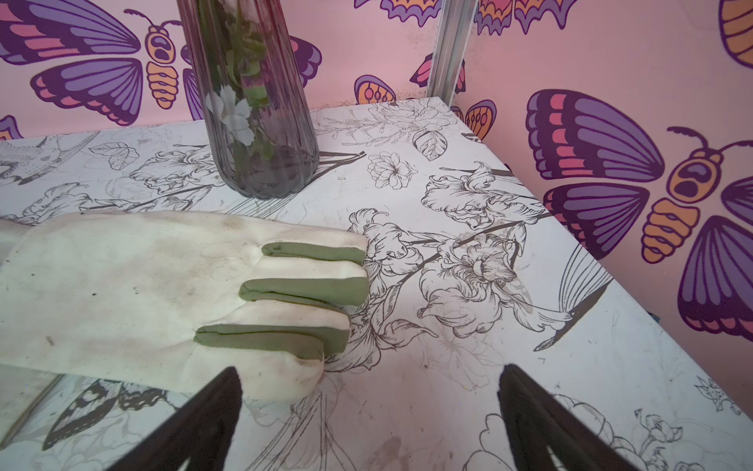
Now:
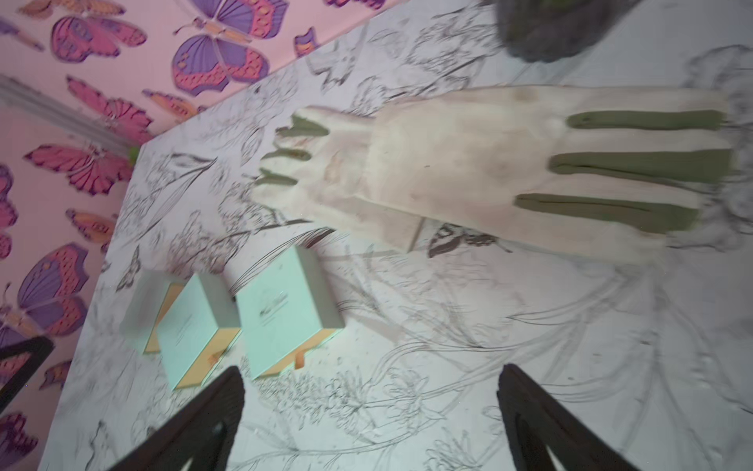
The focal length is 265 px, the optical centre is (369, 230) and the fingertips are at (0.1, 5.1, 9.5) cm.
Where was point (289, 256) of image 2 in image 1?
out of view
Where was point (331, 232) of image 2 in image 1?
out of view
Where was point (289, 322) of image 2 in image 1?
out of view
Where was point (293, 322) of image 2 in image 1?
out of view
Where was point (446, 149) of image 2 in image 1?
[127, 273]
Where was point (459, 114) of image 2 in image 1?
[156, 233]
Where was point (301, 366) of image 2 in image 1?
out of view
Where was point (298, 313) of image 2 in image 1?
out of view
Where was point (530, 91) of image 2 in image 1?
[239, 220]
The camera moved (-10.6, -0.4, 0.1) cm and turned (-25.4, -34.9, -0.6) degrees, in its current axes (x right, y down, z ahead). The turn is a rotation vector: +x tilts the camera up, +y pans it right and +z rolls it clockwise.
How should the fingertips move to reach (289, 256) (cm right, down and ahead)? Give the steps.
In image 1: out of view, so can't triangulate
Depth ≈ 27.4 cm
Right of the camera ≈ -8.3 cm
Down from the camera ≈ 2.5 cm
From the fingertips = (right, down, depth) - fingertips = (-8.3, 2.5, 27.4) - (0.1, 5.1, 9.5) = (-8.4, -2.6, 17.9) cm
Would closing now pinch that exact spot? no
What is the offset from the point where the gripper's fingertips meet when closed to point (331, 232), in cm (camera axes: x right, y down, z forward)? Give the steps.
In image 1: out of view, so can't triangulate
Depth ≈ 30.2 cm
Right of the camera = (x - centre x) * depth / focal length = (331 - 369) * 30.2 / 265 = -4.3 cm
Down from the camera = (y - centre y) * depth / focal length = (232 - 230) * 30.2 / 265 = 0.2 cm
From the fingertips = (right, down, depth) - fingertips = (-4.3, 0.2, 30.2) - (0.1, 5.1, 9.5) = (-4.4, -4.9, 20.7) cm
Would closing now pinch that exact spot? no
